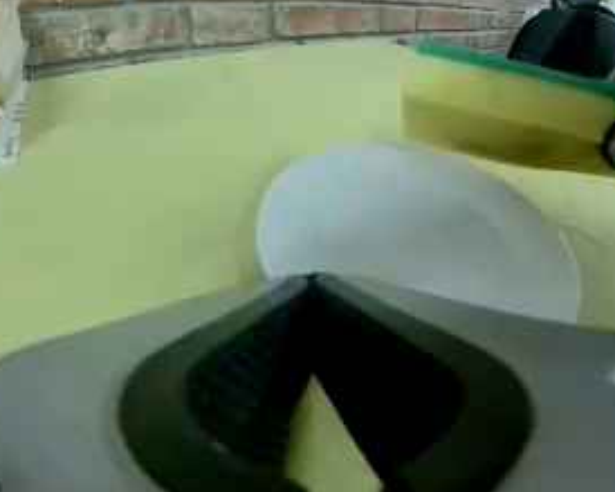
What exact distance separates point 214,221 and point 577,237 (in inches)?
8.21

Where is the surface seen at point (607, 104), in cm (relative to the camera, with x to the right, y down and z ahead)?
(13.7, -5.1, 11.6)

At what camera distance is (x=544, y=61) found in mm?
536

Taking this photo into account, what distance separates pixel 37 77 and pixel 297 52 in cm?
31.3

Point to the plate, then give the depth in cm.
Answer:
[420,232], 17.2 cm

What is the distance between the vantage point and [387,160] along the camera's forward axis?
8.00 inches

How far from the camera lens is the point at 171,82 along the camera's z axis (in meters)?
0.280

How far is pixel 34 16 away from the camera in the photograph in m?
0.211

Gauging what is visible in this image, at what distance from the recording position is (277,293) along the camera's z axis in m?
0.110

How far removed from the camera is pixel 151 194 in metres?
0.174

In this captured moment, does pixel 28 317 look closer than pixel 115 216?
Yes

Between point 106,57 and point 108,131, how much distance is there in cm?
14.9

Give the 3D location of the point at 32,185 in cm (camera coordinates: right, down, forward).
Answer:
(-15.6, -2.2, 16.1)

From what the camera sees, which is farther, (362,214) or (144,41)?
(144,41)

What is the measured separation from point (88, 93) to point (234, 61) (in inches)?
6.62

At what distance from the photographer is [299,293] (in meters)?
0.112

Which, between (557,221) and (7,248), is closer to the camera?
(7,248)

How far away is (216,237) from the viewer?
16.1 centimetres
